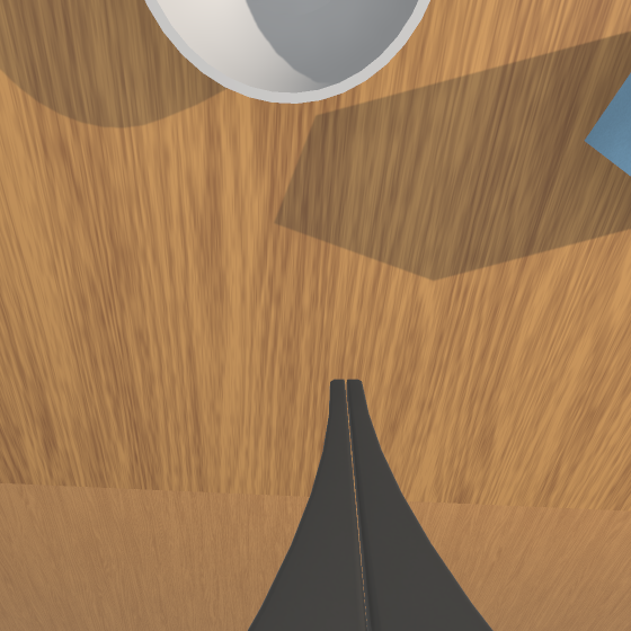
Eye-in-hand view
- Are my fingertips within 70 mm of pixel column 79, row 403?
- no
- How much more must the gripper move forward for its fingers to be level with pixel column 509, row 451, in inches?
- Close to 3.4 in.
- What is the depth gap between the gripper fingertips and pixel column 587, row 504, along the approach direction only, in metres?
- 0.087 m or so.
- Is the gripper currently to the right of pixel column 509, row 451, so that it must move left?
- no
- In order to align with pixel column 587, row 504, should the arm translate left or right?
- Easy: right.
